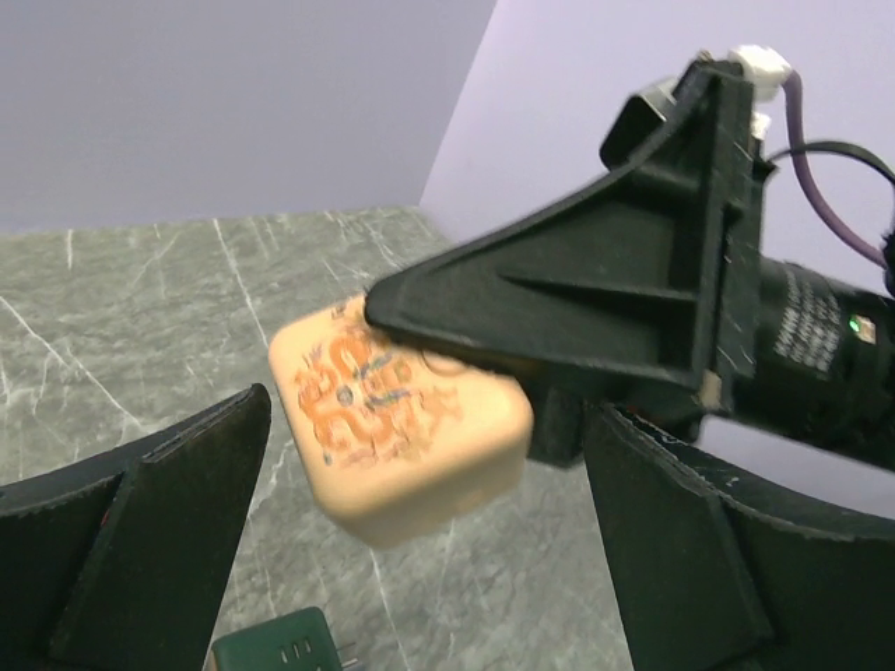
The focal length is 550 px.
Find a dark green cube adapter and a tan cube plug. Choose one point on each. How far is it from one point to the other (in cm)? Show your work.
Dark green cube adapter: pixel (294, 642), depth ≈ 27.6 cm
Tan cube plug: pixel (411, 436), depth ≈ 12.9 cm
Difference in the image plane ≈ 14.8 cm
Depth difference = 27.6 − 12.9 = 14.7 cm
Total distance = √(difference in the image plane² + depth difference²) = √(14.8² + 14.7²) = 20.9 cm
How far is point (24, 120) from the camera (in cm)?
45.6
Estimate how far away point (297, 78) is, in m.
0.606
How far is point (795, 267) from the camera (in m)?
0.171
